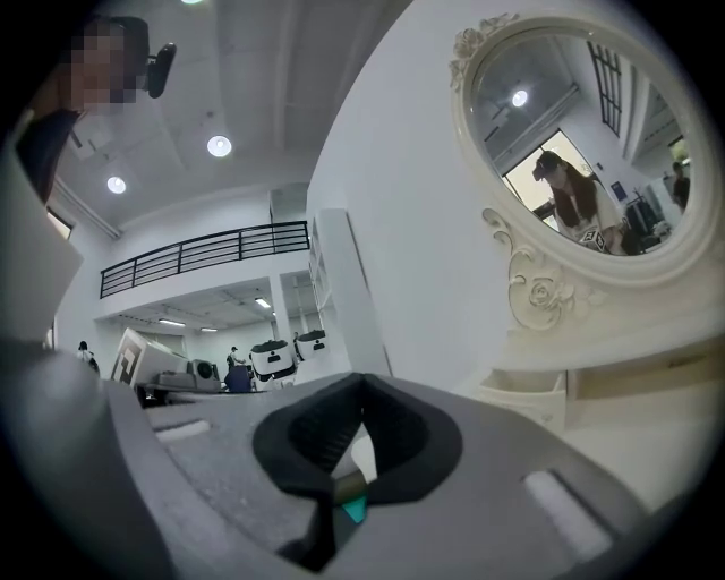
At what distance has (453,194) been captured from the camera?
1.473 ft

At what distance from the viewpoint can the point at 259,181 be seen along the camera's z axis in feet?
10.98

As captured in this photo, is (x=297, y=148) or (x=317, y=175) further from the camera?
(x=297, y=148)

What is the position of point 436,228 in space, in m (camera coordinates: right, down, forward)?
(0.252, -0.214, 0.549)

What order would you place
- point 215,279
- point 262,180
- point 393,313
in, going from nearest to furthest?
point 393,313 → point 215,279 → point 262,180

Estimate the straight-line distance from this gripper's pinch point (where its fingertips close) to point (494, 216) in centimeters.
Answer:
44.6

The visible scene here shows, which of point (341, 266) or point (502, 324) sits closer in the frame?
point (502, 324)

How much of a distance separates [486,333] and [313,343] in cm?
224.4

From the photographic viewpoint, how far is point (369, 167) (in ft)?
2.80

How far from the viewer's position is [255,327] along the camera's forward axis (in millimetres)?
5402

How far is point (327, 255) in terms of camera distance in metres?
1.14

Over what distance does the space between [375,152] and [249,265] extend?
126.28 inches

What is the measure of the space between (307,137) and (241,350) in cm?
698.4

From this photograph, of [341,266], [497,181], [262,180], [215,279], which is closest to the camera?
[497,181]

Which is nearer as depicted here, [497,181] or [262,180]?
[497,181]

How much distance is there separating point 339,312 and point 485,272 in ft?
2.72

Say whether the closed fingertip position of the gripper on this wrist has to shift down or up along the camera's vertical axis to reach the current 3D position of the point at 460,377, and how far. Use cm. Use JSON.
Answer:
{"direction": "down", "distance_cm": 27.2}

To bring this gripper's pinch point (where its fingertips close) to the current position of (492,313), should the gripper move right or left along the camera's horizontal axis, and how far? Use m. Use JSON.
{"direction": "right", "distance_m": 0.369}

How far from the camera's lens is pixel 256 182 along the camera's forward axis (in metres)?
3.31

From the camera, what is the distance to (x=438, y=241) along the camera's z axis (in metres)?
0.55

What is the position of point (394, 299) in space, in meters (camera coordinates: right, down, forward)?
(0.162, 0.052, 0.890)

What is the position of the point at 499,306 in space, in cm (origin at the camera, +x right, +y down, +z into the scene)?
(36.7, 4.5, 39.3)

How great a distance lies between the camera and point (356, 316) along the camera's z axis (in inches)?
42.48

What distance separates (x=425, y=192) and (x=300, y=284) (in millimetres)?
3865

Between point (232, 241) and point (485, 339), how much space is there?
4245 mm

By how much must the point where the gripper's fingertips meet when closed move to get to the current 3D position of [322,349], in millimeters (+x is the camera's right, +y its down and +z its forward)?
(-585, 792, 2194)

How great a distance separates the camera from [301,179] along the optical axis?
3.68m
